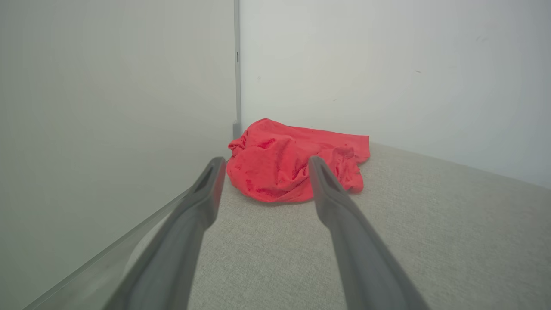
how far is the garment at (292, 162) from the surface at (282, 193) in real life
Approx. 5.4 centimetres
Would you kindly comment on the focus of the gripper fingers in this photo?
The gripper fingers look soft and slightly blurred, especially toward the bottom edge.
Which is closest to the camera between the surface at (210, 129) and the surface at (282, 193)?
The surface at (282, 193)
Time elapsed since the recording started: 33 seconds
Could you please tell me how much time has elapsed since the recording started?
33 seconds
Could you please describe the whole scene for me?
A crumpled piece of red fabric lies on a pale grey, finely textured surface, close to where plain light-coloured walls meet. Two grey gripper fingers reach in from the bottom of the view, pointing toward the fabric.
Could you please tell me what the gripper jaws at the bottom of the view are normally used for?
Grasping and holding objects
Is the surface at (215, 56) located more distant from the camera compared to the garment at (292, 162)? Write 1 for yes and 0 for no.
1
